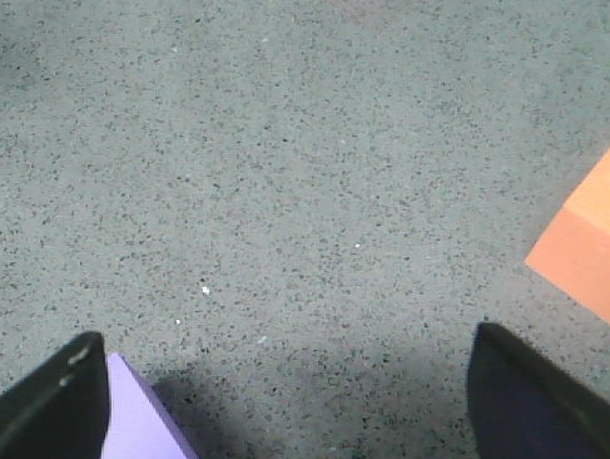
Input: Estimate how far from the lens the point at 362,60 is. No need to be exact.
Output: Somewhere near 39 centimetres.
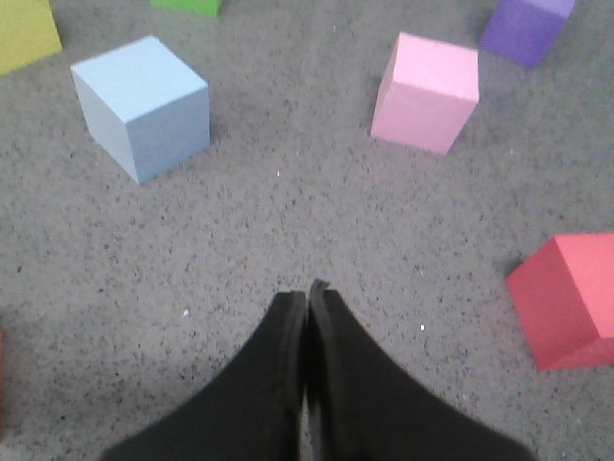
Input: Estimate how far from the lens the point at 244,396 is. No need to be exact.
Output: Somewhere near 7 centimetres.
